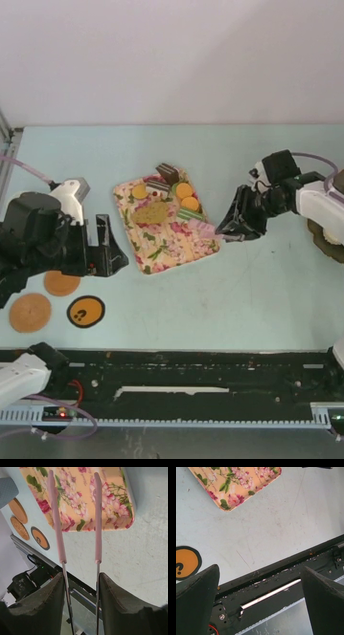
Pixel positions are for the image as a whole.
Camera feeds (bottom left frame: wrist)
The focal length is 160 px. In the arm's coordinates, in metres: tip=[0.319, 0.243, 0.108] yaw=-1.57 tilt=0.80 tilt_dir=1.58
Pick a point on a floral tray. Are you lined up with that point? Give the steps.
Floral tray: at (116, 503)
Spot straight below the gripper: (140, 525)
Offset right in the image ≈ -0.036 m
Offset up in the image ≈ 0.016 m
Image right, in the arm's axes = (cos(yaw), sin(yaw)) = (cos(-1.57), sin(-1.57)) = (0.001, -1.000)
Image up, in the arm's axes = (-sin(yaw), cos(yaw)) = (1.000, 0.001)
Move = offset right × image right + offset up × image up = -0.036 × (0.001, -1.000) + 0.016 × (1.000, 0.001) = (0.016, 0.036) m
Target = tip + move = (0.319, 0.243) + (0.016, 0.036) = (0.335, 0.279) m
Distance to move = √(0.016² + 0.036²) = 0.039 m
Lined up (within 0.02 m)? 0.039 ≥ 0.02, so no
